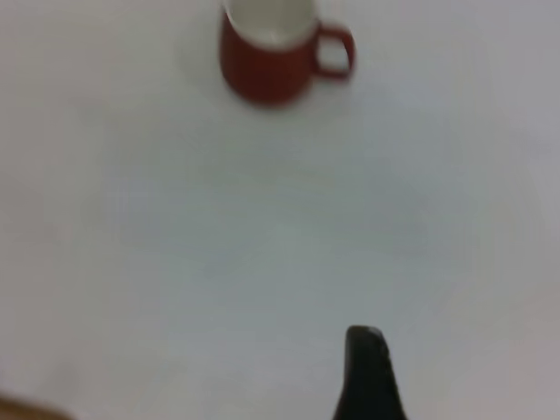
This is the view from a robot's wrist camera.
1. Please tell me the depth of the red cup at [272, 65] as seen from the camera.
45.3 centimeters
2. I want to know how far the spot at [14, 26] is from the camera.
53.0 centimeters
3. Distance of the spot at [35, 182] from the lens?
47.1 centimeters
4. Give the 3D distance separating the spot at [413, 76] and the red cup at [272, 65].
15.8 centimeters
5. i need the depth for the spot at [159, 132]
49.7 centimeters
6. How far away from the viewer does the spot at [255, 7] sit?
50.2 centimeters
